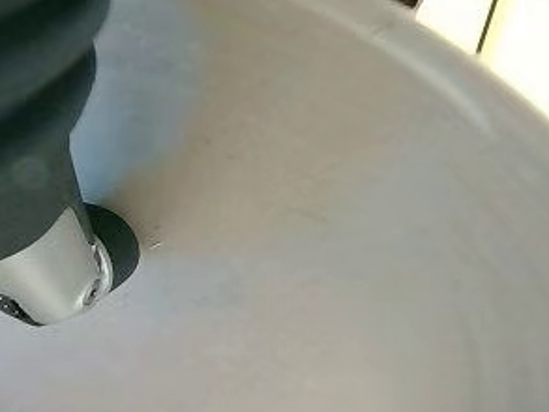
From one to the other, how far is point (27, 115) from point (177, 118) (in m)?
0.046

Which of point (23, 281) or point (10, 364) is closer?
point (23, 281)

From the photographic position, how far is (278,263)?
0.128 m

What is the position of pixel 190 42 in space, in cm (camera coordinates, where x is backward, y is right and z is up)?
(-9.7, -1.4, 2.6)

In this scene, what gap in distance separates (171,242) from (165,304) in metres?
0.019

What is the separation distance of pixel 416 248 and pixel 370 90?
0.035m

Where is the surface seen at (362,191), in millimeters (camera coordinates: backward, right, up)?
(-110, 15, 2)

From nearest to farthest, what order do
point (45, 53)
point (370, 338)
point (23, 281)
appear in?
point (45, 53) < point (23, 281) < point (370, 338)

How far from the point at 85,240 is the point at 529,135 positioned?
0.066 m

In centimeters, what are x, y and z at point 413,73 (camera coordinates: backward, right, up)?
(-6.8, 1.4, 1.4)

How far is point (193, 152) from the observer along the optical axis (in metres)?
0.113

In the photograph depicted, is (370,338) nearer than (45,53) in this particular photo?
No

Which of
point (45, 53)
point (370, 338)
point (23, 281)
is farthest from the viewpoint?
point (370, 338)

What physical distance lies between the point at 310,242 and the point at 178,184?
29 mm

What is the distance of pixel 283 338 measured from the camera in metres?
0.139

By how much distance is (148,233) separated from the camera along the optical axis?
0.421 feet

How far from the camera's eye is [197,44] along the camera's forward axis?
9.6 centimetres

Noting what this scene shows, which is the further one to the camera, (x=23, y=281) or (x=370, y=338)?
(x=370, y=338)

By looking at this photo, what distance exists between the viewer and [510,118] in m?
0.072

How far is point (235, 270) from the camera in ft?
0.432

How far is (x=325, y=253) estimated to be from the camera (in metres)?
0.124

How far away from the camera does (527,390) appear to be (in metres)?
0.122

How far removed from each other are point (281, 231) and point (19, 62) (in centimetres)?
7.3
